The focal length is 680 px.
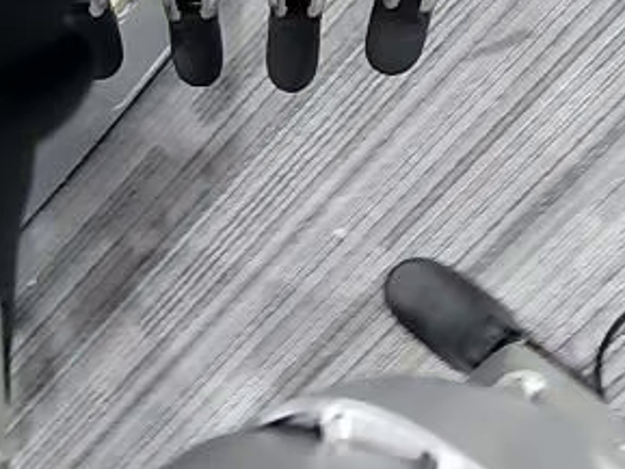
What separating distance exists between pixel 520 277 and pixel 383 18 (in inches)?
17.82

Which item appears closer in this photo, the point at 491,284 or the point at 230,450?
the point at 230,450

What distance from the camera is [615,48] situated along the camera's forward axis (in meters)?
0.589

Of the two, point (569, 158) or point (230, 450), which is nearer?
point (230, 450)

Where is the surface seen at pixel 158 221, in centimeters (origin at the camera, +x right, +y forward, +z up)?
(-14.3, 61.9, 1.3)

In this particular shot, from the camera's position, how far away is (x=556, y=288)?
58.1cm

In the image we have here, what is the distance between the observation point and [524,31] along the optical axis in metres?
0.598

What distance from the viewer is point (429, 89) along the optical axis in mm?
602

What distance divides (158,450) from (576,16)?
513 mm

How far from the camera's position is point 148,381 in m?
0.611

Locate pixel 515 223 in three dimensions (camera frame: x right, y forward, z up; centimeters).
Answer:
(16.4, 58.6, 0.9)

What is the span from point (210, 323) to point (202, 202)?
110 mm

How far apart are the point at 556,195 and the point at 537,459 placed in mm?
477

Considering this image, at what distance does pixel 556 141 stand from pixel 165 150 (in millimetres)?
335

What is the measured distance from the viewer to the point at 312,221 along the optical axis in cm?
60.1

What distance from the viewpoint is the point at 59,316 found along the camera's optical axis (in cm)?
62.9

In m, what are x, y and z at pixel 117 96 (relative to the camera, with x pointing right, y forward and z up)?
(-0.169, 0.578, 0.120)

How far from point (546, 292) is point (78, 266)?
41.2cm

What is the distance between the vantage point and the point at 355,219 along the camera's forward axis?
1.960ft

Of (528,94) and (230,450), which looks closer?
(230,450)

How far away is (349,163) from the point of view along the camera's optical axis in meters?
0.602
